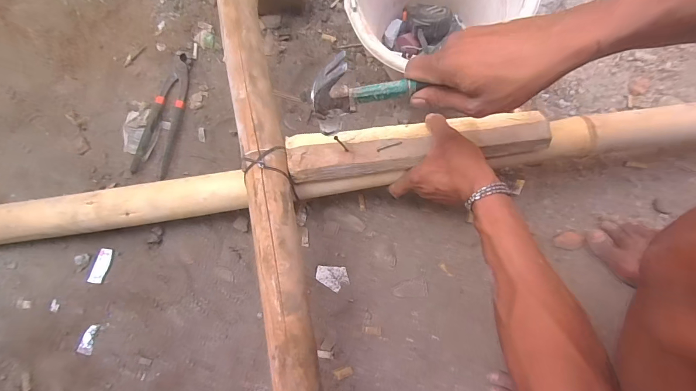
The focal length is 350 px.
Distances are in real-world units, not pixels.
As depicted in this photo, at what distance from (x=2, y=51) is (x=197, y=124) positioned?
1.198 feet

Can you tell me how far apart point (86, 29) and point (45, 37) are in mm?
68

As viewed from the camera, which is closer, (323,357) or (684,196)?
(323,357)

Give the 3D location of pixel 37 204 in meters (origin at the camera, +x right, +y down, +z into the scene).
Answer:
(-0.427, 0.012, 0.468)

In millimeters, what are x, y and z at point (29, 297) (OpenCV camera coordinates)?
(-454, 146, 482)

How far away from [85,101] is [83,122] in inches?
1.53

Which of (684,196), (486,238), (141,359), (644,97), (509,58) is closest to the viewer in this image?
(509,58)

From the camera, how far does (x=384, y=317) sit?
1.650 feet

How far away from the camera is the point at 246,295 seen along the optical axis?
0.502m

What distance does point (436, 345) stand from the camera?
493mm

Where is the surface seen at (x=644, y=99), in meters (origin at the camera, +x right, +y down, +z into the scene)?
(0.502, -0.162, 0.616)

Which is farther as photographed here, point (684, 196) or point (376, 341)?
point (684, 196)

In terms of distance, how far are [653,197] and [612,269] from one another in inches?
5.94

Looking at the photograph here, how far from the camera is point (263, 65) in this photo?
1.481ft

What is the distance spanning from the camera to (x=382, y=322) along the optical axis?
501mm

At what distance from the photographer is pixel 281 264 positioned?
0.393 m

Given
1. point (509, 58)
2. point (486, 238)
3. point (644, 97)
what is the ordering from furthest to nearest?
point (644, 97) → point (486, 238) → point (509, 58)

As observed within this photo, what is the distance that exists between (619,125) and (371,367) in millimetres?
463

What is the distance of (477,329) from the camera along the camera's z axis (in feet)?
1.642

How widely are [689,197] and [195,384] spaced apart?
77.9 centimetres

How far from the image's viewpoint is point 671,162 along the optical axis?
22.81 inches

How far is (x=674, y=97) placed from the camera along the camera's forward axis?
0.615 meters

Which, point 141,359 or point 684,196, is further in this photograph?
point 684,196
